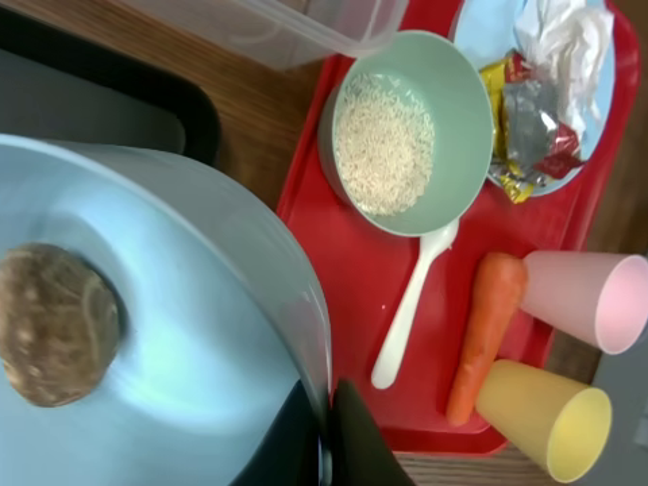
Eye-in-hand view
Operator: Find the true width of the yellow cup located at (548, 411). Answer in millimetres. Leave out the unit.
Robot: 64
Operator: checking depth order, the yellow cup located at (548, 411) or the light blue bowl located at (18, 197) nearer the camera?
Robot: light blue bowl
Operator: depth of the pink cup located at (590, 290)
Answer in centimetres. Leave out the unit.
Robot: 31
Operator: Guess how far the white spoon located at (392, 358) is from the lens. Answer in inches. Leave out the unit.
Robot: 13
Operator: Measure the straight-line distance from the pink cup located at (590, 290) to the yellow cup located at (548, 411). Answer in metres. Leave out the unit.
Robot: 0.09
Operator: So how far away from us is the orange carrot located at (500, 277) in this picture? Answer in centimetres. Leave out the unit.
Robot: 33
